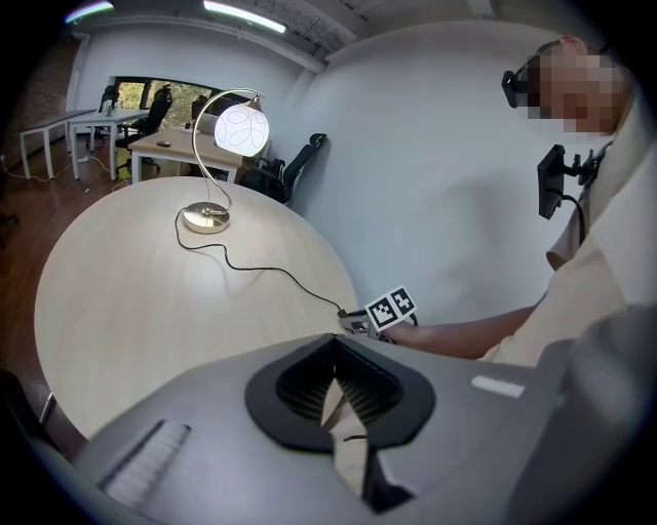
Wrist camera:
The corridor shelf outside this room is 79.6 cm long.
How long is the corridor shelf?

The corridor shelf is 79.6 cm long.

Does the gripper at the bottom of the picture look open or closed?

I can't tell for sure, because its jaws are mostly hidden by the grey housing.

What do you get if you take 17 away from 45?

Taking 17 away from 45 leaves 28.

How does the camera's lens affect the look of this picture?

It gives a wide fisheye view, with curved lines and dark corners.

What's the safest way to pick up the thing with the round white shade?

Hold its metal stem or base.

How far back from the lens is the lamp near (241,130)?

Approximately 24.6 cm.

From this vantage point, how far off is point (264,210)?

Around 63.1 cm.

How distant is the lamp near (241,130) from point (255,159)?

Looks like 316.8 cm.

